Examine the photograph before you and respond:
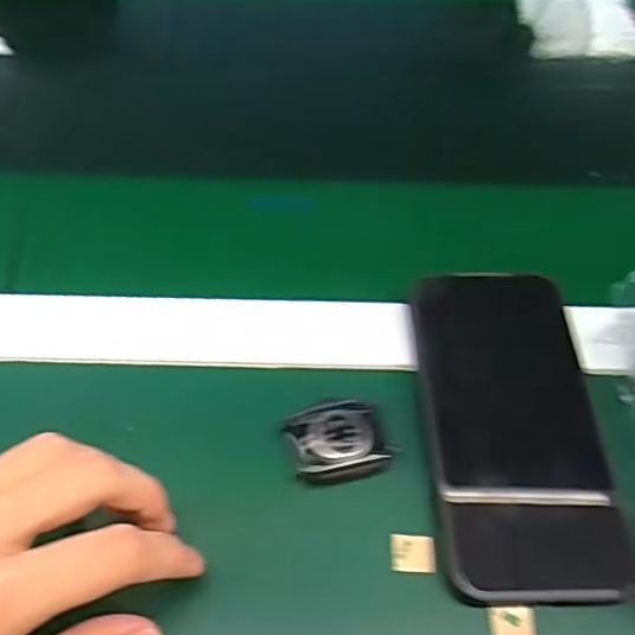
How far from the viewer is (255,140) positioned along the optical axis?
1.03 m

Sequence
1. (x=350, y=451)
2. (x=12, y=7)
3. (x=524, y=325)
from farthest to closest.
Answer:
(x=12, y=7), (x=524, y=325), (x=350, y=451)

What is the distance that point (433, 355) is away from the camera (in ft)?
1.12

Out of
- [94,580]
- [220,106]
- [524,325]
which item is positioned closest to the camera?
[94,580]

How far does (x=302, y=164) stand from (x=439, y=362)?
774mm

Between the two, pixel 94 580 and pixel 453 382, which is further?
pixel 453 382

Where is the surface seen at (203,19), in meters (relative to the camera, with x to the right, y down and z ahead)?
(-0.145, -0.376, 0.893)

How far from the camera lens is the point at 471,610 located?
28.5cm

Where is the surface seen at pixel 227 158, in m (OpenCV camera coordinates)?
(-0.133, -0.233, 1.031)

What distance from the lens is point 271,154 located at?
1046 millimetres

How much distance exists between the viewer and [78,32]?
2.935 feet

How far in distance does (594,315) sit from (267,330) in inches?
6.57

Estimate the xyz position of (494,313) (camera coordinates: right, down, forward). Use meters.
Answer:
(0.086, -0.001, 0.351)

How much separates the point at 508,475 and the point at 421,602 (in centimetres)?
6.6

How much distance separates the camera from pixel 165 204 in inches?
42.22

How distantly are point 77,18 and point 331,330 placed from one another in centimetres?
71.3

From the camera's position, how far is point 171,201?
106.6cm

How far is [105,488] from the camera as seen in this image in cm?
23.7

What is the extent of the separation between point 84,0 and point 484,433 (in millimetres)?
797

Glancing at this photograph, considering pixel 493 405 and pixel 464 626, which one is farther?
pixel 493 405

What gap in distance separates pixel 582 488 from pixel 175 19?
79.1 cm

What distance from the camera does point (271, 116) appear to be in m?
1.01

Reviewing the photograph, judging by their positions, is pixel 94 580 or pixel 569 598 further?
pixel 569 598
